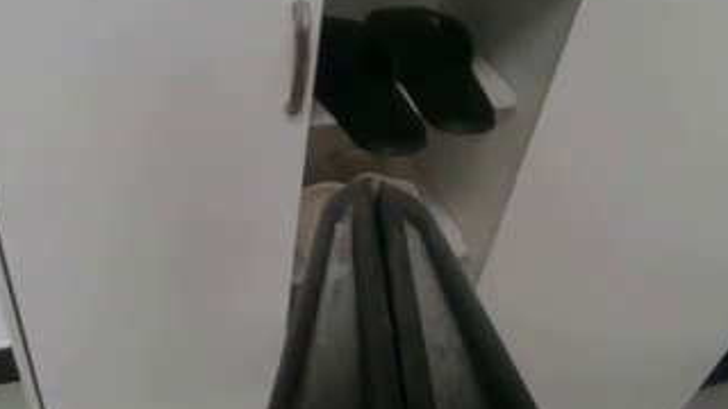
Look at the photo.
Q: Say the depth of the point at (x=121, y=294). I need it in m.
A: 0.632 m, roughly.
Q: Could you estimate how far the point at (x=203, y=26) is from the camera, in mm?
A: It's roughly 500 mm from the lens.
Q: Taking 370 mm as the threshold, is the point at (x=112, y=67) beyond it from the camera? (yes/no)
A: Yes.
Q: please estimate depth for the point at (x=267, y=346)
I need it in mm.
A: Roughly 768 mm from the viewpoint.
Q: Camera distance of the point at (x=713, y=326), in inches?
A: About 29.2 in.
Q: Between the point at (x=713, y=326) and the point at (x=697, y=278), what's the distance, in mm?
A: roughly 58 mm
